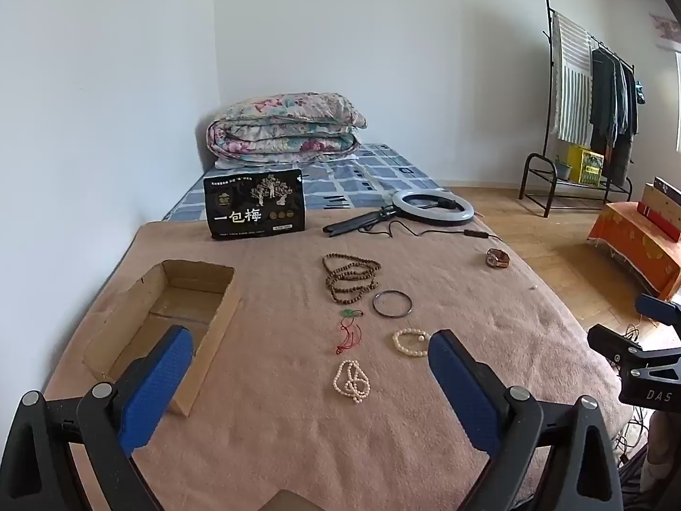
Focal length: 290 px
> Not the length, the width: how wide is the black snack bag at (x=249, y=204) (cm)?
around 15.2 cm
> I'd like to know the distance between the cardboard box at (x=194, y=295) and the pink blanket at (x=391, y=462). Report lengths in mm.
around 421 mm
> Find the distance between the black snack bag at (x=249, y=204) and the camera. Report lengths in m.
around 0.676 m
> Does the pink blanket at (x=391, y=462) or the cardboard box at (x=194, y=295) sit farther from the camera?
the cardboard box
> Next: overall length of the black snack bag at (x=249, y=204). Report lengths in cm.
around 23.4 cm
